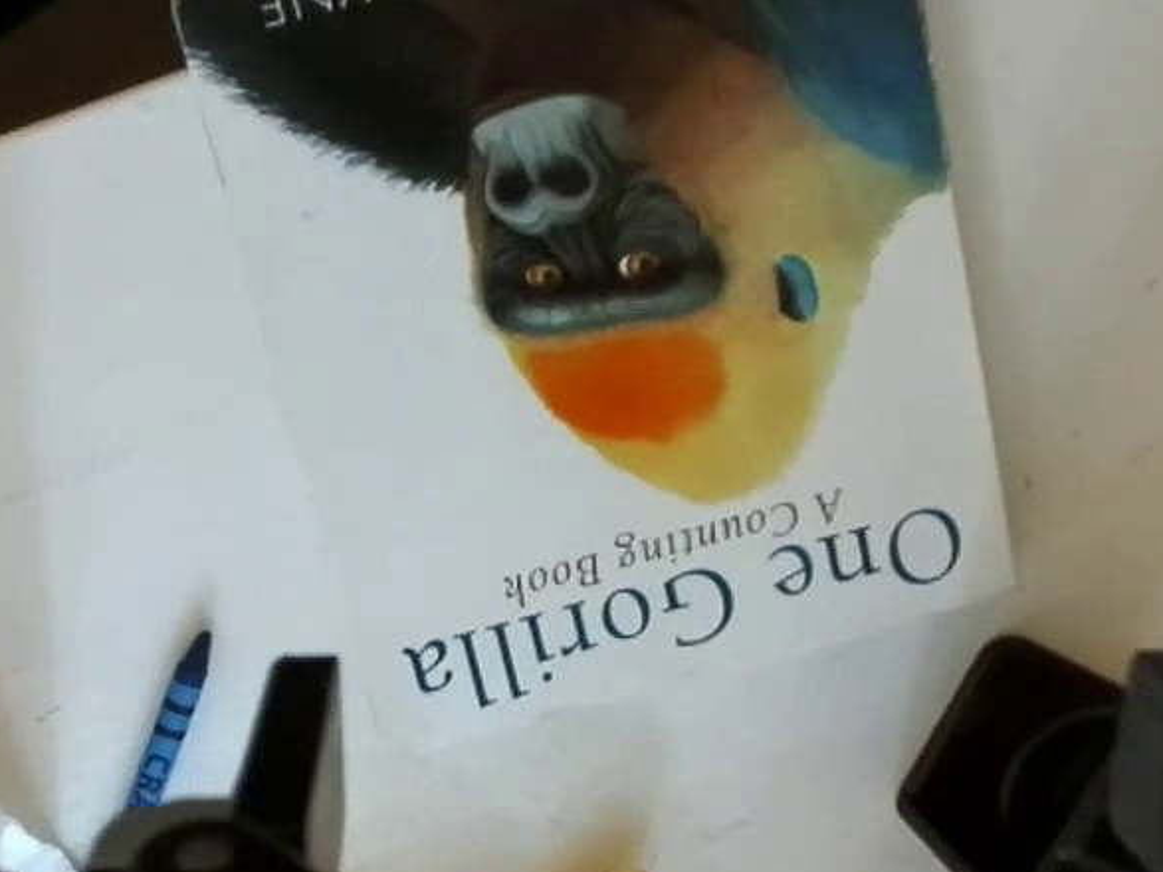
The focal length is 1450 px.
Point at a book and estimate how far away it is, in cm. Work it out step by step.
Location: (575, 102)
Edge pixels: (272, 363), (949, 196)
Apparent span = √((949 - 272)² + (363 - 196)²) = 697 px
True span ≈ 15.7 cm
Distance = focal length · true span / apparent span = 1450 · 15.7 / 697 = 32.7 cm
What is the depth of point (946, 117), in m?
0.336
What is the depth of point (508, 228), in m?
0.321
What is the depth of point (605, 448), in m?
0.333
